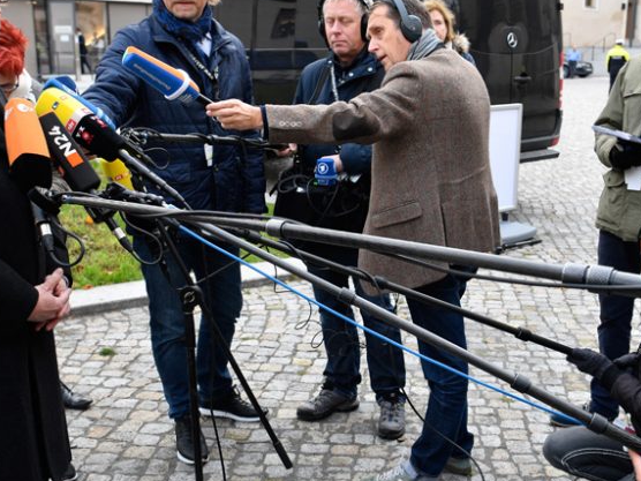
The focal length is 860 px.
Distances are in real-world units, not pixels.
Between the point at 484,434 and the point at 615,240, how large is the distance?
1161 mm

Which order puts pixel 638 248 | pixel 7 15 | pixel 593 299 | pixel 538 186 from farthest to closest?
1. pixel 7 15
2. pixel 538 186
3. pixel 593 299
4. pixel 638 248

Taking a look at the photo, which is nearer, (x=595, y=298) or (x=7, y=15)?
(x=595, y=298)

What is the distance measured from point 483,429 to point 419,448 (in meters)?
0.77

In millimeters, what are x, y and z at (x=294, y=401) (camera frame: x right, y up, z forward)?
(-141, -885, 4708)

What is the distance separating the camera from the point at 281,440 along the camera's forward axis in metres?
4.25

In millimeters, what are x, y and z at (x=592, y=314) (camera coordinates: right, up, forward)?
(1970, -532, 6069)

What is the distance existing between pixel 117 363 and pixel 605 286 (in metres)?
4.39

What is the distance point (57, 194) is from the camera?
2475mm

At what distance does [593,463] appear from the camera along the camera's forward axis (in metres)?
3.39

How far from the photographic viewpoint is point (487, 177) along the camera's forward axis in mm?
3548

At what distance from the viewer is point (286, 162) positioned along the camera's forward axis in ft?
24.3

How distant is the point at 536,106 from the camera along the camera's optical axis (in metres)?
9.05

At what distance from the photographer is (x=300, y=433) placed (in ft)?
14.2

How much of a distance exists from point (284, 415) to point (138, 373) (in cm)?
109

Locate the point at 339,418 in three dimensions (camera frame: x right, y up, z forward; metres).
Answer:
(0.10, -0.93, 4.49)

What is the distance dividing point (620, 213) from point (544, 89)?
17.7ft

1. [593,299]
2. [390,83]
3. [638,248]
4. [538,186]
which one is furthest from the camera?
[538,186]

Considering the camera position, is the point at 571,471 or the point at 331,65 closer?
the point at 571,471

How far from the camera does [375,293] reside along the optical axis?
8.26 feet

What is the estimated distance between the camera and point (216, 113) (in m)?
2.80

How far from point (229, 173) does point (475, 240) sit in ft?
4.24

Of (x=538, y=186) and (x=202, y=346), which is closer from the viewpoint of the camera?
(x=202, y=346)
